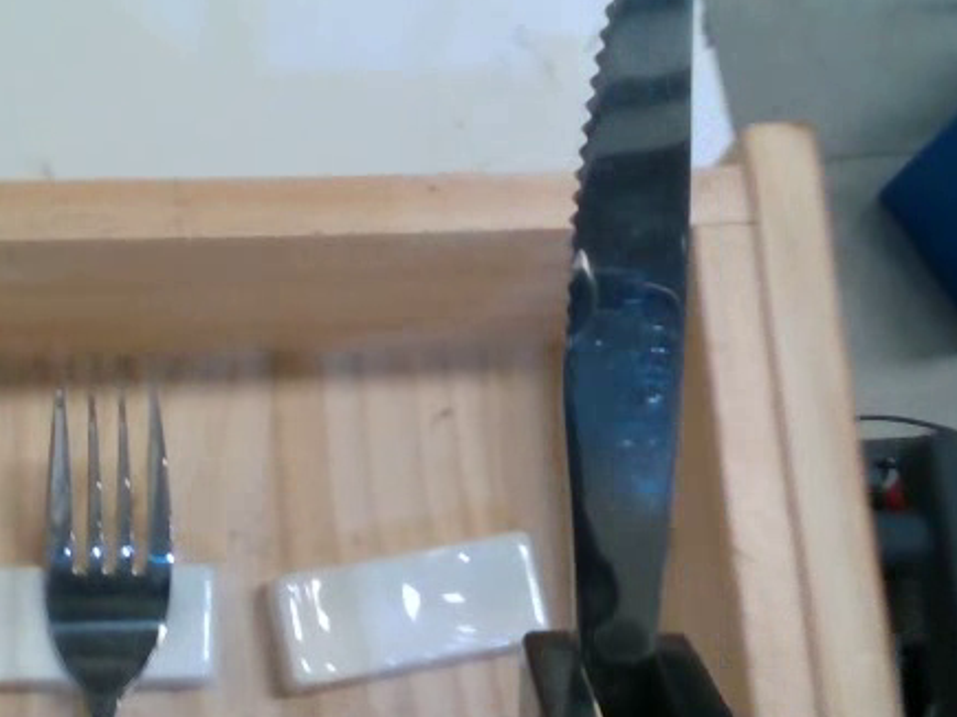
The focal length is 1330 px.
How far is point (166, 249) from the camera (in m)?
0.321
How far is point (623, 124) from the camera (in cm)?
16.6
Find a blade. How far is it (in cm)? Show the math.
Location: (630, 359)
Edge pixels: (569, 311), (685, 316)
Apparent size = sqrt((685 - 569)**2 + (316 - 311)**2) = 116 px
True size ~ 1.5 cm
Distance from the camera = focal length * true size / apparent size = 1330 * 1.5 / 116 = 17.2 cm
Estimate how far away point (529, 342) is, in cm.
40.7
